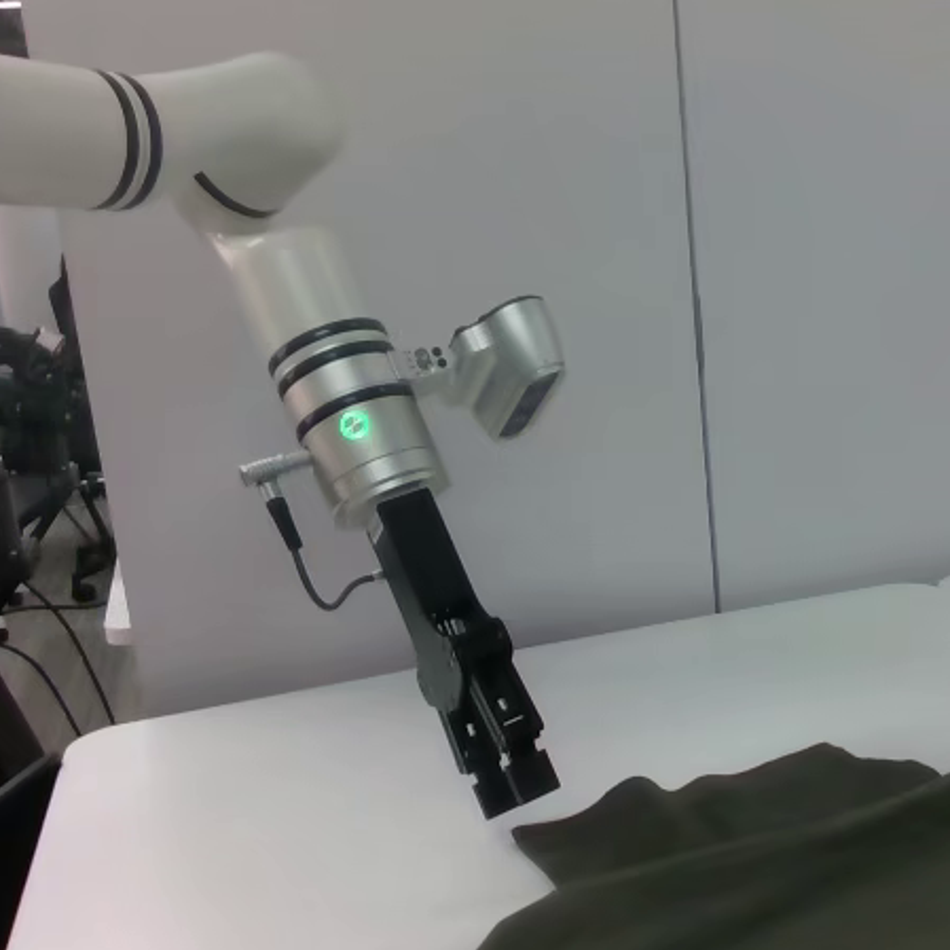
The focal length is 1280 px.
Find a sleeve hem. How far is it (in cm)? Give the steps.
Position in the image: (578, 826)
Endpoints: (521, 851), (879, 759)
Apparent span = sqrt((879 - 521)**2 + (851 - 759)**2) = 370 px
True span ~ 19.0 cm
Distance = focal length * true span / apparent span = 1280 * 19.0 / 370 = 65.7 cm
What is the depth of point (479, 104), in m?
0.822
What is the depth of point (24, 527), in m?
1.659
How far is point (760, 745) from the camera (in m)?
0.706
